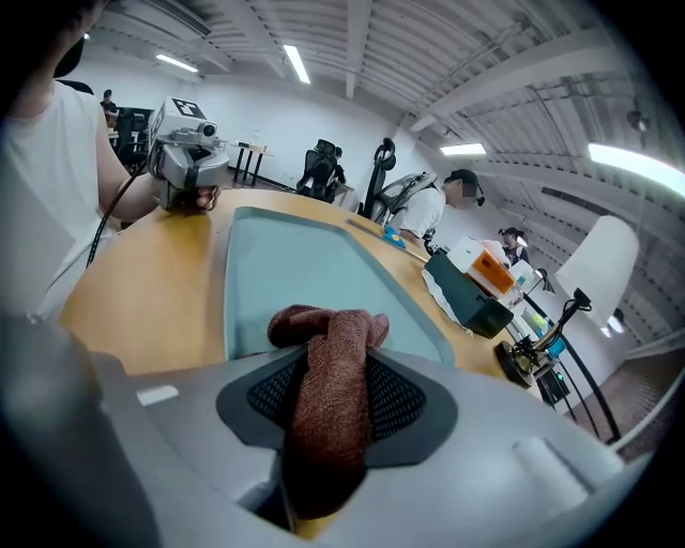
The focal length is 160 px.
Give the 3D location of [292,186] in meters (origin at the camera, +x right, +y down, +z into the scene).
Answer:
(-1.149, -1.957, 3.597)

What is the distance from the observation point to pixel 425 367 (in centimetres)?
6.5

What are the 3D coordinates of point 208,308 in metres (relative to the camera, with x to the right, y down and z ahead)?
(-0.109, 0.034, 0.110)

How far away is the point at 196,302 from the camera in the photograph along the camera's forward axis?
10.8cm

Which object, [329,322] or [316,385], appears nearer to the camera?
[316,385]

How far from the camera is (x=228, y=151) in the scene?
301.4 cm

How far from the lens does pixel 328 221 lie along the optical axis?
1.420 ft

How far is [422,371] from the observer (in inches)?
2.43

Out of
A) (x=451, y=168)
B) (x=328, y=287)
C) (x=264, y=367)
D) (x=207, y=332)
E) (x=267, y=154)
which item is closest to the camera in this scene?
(x=264, y=367)

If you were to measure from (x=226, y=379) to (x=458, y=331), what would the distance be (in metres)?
0.348

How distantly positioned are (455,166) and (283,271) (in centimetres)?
510.4

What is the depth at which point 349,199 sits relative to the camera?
148.71 inches

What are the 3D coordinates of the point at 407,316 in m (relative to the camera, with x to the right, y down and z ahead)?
(0.099, 0.072, 0.223)

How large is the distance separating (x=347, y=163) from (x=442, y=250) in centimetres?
380.1

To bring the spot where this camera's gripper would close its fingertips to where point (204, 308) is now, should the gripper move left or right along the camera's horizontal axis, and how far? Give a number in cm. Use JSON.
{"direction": "left", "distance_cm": 10.4}

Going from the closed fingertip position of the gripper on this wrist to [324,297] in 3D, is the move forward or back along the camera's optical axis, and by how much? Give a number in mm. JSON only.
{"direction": "forward", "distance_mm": 78}

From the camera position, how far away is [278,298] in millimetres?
153

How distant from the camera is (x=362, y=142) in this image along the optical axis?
316.9cm

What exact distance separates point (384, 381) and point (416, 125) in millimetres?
4415

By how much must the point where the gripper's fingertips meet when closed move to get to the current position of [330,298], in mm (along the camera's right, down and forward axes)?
(-5, -17, 81)

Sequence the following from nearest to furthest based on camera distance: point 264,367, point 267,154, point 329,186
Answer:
point 264,367 < point 329,186 < point 267,154

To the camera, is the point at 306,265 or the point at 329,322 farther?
the point at 306,265

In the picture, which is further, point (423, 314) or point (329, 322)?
point (423, 314)

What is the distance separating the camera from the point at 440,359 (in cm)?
17.1

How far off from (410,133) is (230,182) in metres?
4.123

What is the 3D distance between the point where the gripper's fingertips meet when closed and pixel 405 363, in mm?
53

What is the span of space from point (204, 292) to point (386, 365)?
6.05 inches
